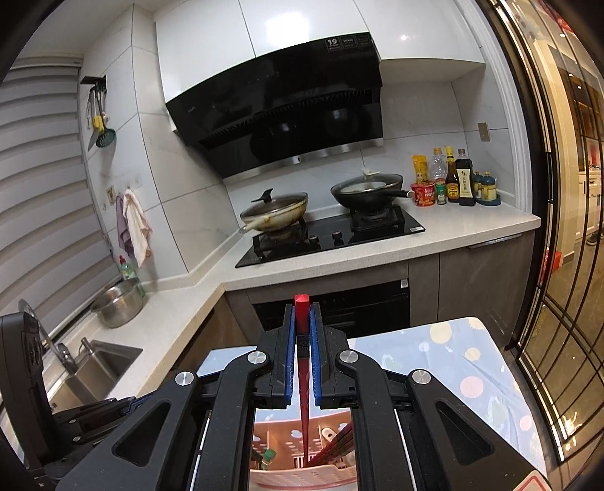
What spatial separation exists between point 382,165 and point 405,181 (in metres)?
0.156

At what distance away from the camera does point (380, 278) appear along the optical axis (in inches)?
30.41

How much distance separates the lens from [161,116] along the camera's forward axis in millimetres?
760

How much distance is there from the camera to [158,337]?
576 millimetres

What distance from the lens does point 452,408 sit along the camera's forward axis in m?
0.050

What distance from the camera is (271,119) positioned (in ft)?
3.018

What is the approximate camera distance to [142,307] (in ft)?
2.664

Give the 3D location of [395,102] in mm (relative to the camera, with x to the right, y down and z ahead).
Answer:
(495, -819, 1000)

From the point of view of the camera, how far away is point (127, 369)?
448 mm

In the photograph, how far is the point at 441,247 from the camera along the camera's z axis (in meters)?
0.687

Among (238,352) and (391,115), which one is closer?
(238,352)

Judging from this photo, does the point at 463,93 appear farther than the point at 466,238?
Yes

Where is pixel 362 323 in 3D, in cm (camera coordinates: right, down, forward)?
(23.0, 27.0, 86.3)

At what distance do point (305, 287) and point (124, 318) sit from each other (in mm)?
739

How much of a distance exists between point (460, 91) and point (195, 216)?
1542mm

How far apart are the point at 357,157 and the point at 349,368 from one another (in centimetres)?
124.4

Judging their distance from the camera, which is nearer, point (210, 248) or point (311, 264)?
point (311, 264)
